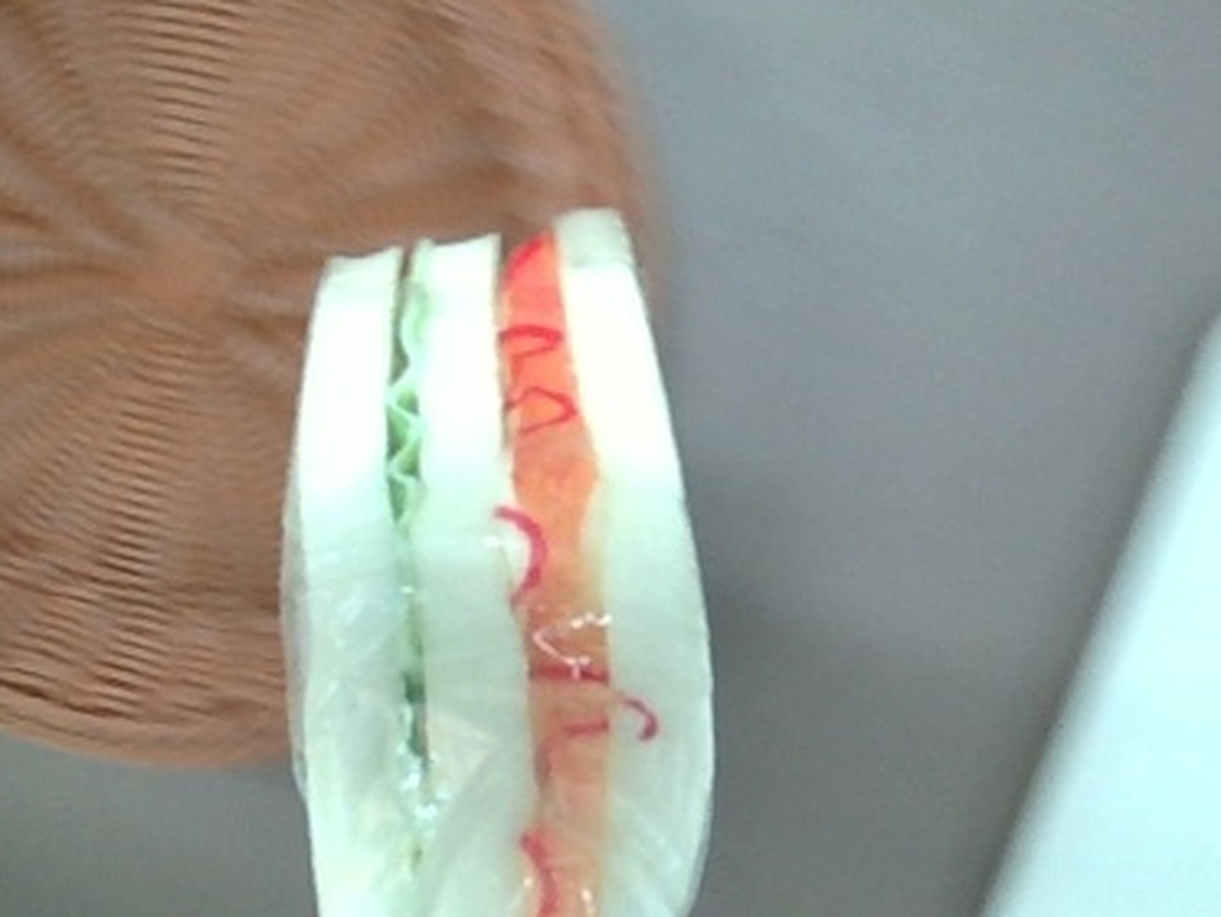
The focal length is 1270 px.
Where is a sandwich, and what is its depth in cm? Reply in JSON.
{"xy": [495, 735], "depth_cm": 13.2}
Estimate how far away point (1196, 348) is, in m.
0.399
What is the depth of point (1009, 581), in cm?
41.7
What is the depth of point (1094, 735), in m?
0.421
